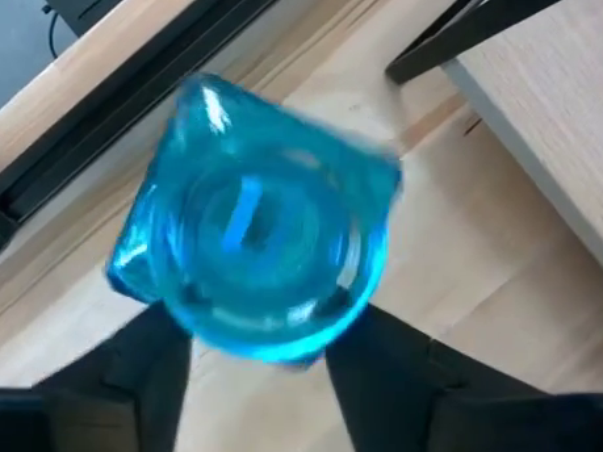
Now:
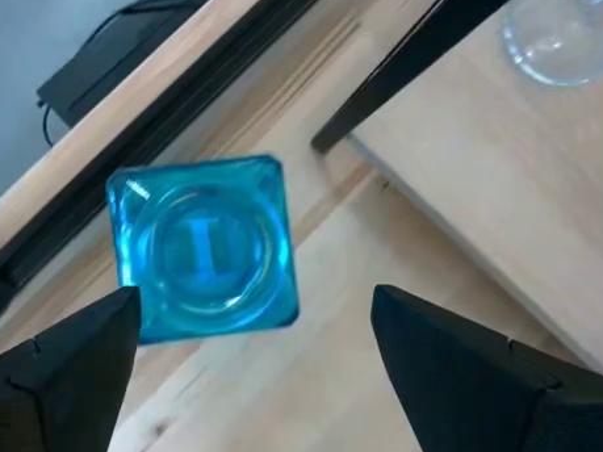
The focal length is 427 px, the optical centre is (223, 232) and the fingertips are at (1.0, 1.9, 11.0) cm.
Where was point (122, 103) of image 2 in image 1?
[148, 5]
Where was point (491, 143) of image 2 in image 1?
out of view
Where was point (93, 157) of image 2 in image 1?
[114, 67]
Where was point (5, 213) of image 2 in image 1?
[6, 130]
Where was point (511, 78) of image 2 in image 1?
out of view
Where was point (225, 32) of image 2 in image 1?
out of view
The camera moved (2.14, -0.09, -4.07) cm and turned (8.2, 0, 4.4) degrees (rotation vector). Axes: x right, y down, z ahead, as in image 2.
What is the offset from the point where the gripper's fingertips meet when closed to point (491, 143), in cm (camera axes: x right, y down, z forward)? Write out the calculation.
Same point in image 1: out of view, so can't triangulate
Depth by eye ≈ 21.4 cm
Right of the camera ≈ 13.6 cm
Down from the camera ≈ -4.5 cm
Offset = (right, down, depth) − fingertips = (13.6, -4.5, 21.4) − (1.0, 1.9, 11.0) = (12.6, -6.4, 10.4) cm
Would closing now pinch that exact spot? no
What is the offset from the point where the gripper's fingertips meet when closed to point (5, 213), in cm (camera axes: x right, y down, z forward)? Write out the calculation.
Same point in image 1: (6, 130)
Lens distortion: small
Corrected for the turn = (6, 130) rotated by (-8.2, 0, -4.4) degrees = (6, 209)
Parallax in y = 209 − 213 = -4 px, too small to triangulate
Depth by eye ≈ 23.5 cm
Right of the camera = (x − centre x) × depth / focal length = (5 − 223) × 23.5 / 427 = -12.0 cm
Down from the camera = (y − centre y) × depth / focal length = (213 − 232) × 23.5 / 427 = -1.0 cm
Offset = (right, down, depth) − fingertips = (-12.0, -1.0, 23.5) − (1.0, 1.9, 11.0) = (-13.0, -2.9, 12.5) cm
Would closing now pinch that exact spot? no
